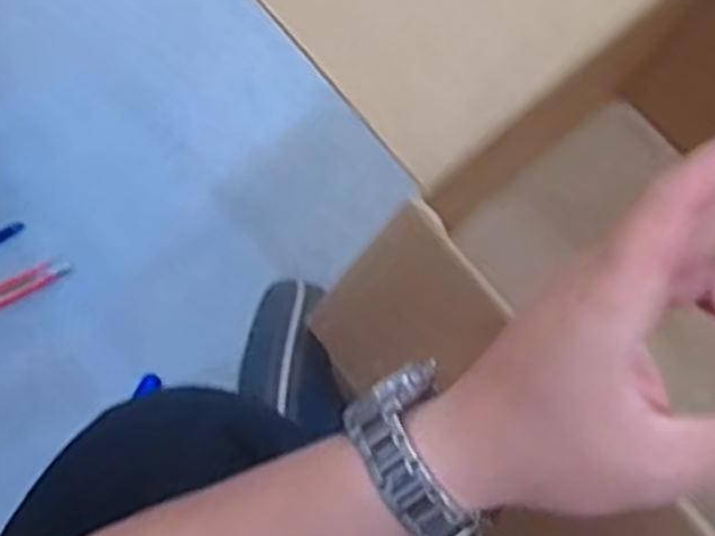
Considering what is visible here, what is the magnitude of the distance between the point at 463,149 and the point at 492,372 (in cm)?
15.8

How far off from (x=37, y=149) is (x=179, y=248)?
5.90 inches

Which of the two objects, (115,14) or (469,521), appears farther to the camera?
(115,14)

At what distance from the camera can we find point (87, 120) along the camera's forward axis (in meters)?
0.725

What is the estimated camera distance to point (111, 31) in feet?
2.432

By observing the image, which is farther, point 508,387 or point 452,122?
point 452,122

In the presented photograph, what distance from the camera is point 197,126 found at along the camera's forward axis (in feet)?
2.372

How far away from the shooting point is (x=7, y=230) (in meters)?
0.693

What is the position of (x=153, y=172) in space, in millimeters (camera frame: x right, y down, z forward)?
(-167, -78, 714)

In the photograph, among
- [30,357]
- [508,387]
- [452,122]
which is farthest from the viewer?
[30,357]

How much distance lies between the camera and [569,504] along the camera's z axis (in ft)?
0.998

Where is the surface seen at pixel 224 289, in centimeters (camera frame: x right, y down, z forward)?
(-10.5, 1.7, 69.7)

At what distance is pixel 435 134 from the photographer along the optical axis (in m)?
0.440

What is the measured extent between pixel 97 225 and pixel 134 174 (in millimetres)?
52

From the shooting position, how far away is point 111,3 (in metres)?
0.746

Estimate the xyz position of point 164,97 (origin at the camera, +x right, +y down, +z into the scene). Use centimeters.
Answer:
(-16.1, -14.3, 72.9)

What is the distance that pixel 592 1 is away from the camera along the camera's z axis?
1.540ft

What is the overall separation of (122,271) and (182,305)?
0.056 m

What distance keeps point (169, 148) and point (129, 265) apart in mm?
103

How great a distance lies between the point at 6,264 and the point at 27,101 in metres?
0.142

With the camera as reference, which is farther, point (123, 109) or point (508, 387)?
point (123, 109)

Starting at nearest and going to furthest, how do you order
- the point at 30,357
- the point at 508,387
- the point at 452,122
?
1. the point at 508,387
2. the point at 452,122
3. the point at 30,357

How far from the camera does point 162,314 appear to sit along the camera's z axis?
0.691m
